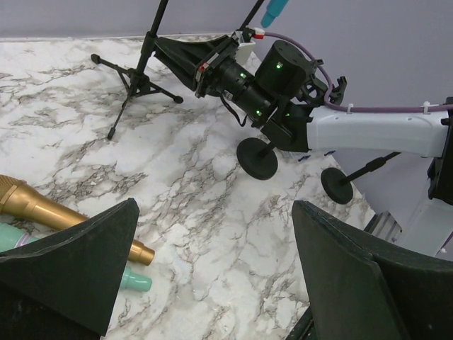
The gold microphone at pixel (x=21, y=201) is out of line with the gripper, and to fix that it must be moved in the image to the right.
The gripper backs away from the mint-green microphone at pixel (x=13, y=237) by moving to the right.
